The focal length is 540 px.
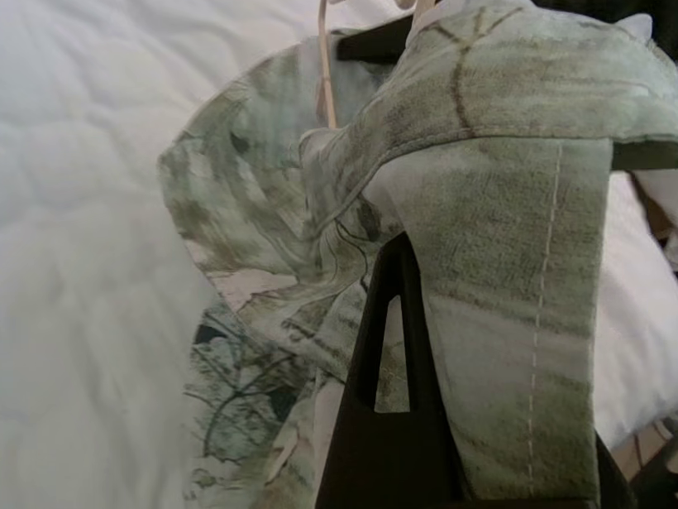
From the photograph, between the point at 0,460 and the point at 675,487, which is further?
the point at 675,487

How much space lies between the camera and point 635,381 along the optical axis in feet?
1.770

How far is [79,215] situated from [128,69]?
129 mm

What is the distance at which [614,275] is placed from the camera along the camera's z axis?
0.552 meters

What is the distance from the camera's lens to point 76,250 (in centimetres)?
40.7

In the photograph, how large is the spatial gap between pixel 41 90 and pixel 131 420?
10.03 inches

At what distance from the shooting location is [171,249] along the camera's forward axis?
425mm

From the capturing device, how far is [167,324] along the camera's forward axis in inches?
16.26

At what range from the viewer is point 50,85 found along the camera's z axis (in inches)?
16.84

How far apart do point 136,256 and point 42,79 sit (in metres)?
0.152

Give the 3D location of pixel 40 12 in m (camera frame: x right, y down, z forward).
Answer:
(-0.230, -0.188, 0.441)

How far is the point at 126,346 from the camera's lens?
399 millimetres

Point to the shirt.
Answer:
(515, 318)

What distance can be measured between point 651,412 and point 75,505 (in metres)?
0.555

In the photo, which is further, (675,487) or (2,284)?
(675,487)

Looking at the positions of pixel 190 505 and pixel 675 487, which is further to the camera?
pixel 675 487

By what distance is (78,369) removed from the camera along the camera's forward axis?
38.4cm

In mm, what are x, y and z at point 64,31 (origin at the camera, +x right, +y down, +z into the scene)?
(-213, -175, 444)
